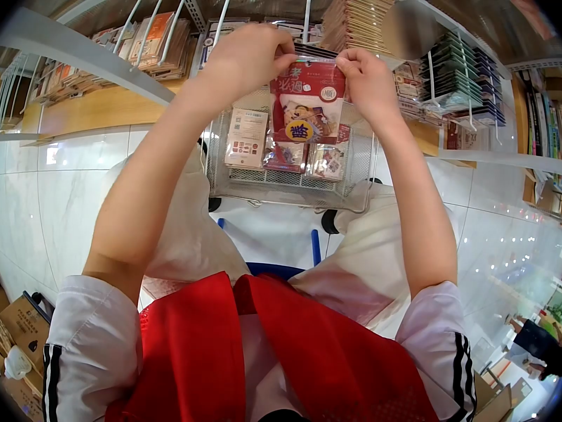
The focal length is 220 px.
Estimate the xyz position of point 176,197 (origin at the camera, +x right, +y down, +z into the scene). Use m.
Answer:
(-0.148, -0.019, 0.281)

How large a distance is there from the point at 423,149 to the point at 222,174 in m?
0.658

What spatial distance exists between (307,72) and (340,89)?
48 mm

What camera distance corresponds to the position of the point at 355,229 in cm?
41.7

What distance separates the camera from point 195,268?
0.298m

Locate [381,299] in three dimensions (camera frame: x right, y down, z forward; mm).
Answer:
(160, 141, 299)

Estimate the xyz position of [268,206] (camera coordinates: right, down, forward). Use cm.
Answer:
(-4.2, -1.4, 72.8)

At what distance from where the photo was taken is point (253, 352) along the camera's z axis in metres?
0.182

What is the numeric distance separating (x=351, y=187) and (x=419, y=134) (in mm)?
330

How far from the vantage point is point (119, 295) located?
14.4 cm

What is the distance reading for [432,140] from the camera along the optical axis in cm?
59.1

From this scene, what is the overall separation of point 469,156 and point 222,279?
827 mm

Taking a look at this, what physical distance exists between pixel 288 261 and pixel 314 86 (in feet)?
2.049

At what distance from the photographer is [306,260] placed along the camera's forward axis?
77.0 cm

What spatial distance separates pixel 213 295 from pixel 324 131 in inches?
10.36

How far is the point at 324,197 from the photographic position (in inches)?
23.51

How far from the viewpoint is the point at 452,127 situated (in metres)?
0.564

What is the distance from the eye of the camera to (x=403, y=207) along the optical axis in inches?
9.24
